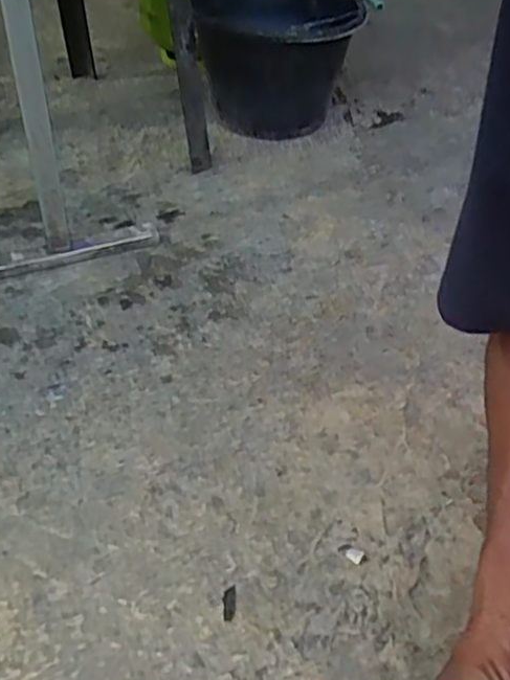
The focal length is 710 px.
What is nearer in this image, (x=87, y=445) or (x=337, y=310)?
(x=87, y=445)

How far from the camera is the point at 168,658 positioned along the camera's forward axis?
57.2cm

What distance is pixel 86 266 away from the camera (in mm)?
893

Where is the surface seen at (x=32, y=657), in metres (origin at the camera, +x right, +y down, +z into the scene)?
(-0.170, 0.243, 0.571)

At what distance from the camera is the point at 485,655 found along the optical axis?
1.357 feet

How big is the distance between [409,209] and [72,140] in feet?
1.733

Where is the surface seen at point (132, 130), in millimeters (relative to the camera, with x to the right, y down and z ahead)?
(-194, -333, 1115)

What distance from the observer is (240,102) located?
99.7cm

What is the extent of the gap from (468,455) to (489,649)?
296 millimetres

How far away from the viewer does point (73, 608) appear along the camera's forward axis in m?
0.598

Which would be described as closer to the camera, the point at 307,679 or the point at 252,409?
the point at 307,679

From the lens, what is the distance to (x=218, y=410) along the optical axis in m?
0.734

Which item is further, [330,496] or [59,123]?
[59,123]

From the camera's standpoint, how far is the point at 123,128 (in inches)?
44.48

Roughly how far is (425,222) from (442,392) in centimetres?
29.9

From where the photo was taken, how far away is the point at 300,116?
1.063 meters

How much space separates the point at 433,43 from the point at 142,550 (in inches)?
52.14

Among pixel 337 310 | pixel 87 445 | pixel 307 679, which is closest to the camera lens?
pixel 307 679

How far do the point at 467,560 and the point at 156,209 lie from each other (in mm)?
603

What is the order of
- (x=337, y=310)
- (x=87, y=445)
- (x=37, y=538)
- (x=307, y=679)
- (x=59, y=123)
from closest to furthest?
(x=307, y=679), (x=37, y=538), (x=87, y=445), (x=337, y=310), (x=59, y=123)

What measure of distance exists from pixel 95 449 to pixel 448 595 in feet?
1.134

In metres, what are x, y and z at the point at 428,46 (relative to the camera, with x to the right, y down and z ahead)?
(0.385, -0.650, 1.523)

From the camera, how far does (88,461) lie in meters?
0.692
